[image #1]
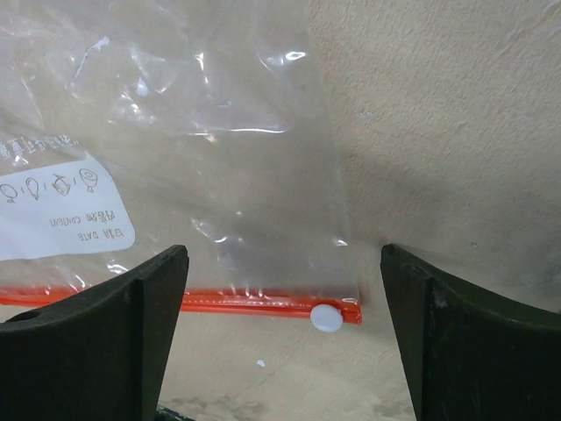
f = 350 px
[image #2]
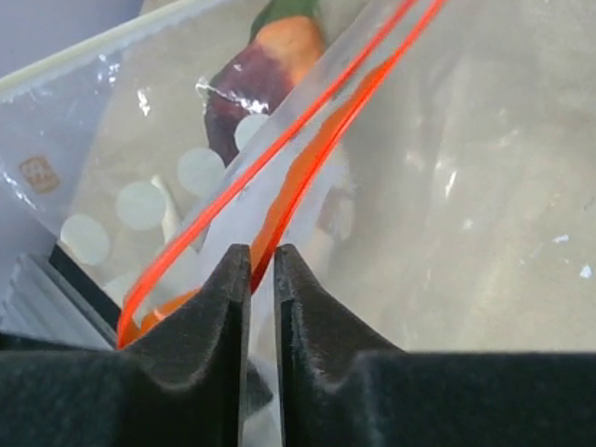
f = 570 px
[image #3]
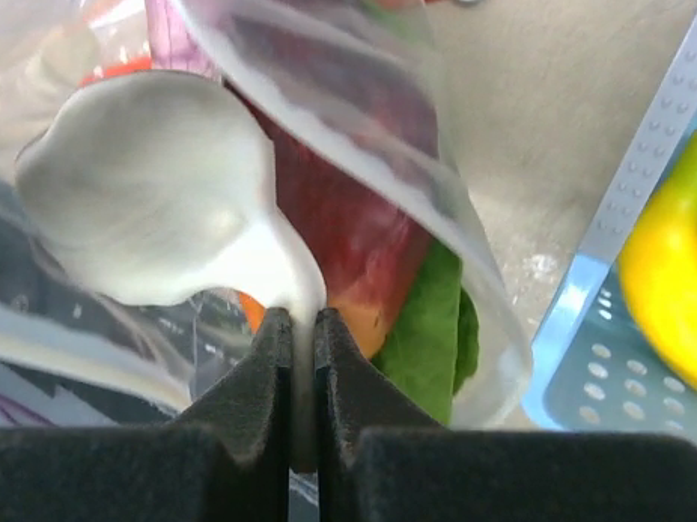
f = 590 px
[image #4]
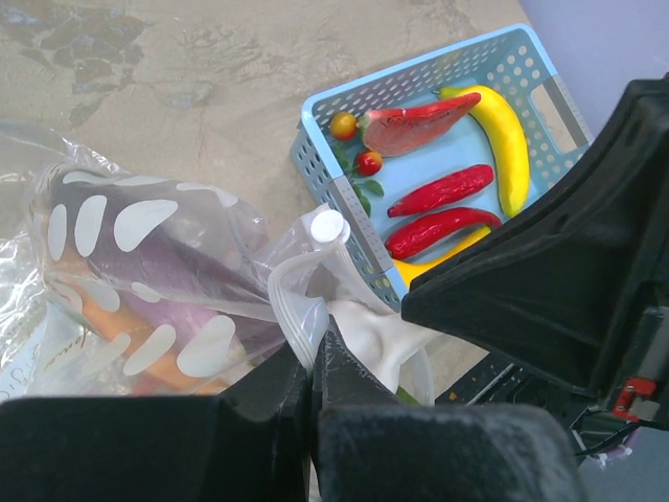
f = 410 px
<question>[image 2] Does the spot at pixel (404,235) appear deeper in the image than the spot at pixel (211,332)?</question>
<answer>Yes</answer>
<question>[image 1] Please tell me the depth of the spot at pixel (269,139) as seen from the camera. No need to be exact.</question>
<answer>5 inches</answer>
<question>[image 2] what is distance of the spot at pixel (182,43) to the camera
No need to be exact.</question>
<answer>14 inches</answer>
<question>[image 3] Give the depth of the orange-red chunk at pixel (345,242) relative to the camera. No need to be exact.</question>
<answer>6 inches</answer>
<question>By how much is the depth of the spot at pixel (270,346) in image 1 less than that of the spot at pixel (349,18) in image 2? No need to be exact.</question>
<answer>9 inches</answer>
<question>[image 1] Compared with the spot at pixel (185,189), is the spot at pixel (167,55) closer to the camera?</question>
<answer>Yes</answer>
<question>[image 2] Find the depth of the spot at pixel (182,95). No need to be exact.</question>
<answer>14 inches</answer>
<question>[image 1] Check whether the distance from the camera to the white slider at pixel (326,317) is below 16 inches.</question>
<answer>Yes</answer>
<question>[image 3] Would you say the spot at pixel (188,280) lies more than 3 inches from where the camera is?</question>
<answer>Yes</answer>
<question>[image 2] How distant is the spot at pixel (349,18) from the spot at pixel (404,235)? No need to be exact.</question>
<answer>7 inches</answer>
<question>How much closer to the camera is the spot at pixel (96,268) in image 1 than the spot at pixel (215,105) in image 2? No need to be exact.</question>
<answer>6 inches</answer>
